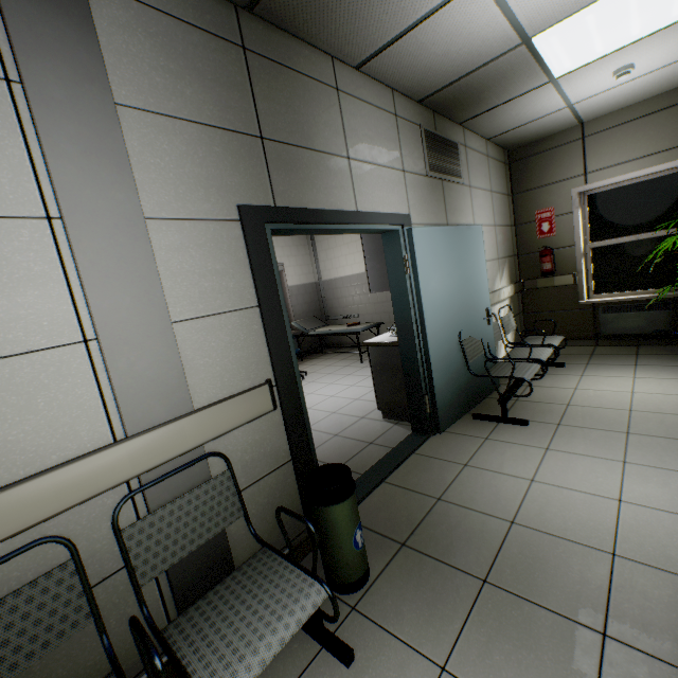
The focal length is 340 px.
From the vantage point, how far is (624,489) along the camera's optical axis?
225cm

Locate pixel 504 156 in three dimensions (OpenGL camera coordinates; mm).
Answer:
(2665, 2937, -5449)

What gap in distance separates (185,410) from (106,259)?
75 centimetres

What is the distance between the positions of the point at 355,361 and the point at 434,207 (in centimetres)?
415

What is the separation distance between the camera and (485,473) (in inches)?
106

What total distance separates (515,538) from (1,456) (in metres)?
2.52

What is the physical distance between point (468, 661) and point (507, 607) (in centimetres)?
33

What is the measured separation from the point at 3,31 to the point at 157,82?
529 mm

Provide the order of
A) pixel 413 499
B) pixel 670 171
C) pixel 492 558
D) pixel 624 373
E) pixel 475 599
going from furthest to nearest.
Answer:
1. pixel 670 171
2. pixel 624 373
3. pixel 413 499
4. pixel 492 558
5. pixel 475 599

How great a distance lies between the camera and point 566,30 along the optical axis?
105 inches

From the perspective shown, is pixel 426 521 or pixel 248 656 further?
pixel 426 521

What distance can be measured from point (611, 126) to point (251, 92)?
525 cm

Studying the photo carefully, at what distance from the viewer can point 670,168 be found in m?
4.46

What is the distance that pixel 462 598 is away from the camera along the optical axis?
5.66ft

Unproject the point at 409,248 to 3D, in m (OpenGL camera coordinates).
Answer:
(0.65, 0.84, -3.15)

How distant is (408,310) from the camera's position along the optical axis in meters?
3.24

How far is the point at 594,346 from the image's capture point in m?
5.33

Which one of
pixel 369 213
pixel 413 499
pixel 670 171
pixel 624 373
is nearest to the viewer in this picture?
pixel 413 499

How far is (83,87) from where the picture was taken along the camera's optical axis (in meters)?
1.37

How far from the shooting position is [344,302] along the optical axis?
8633 mm

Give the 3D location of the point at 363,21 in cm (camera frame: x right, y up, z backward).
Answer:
(16, 206, -220)

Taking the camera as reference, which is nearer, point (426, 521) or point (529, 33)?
point (426, 521)

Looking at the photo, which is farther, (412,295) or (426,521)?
(412,295)
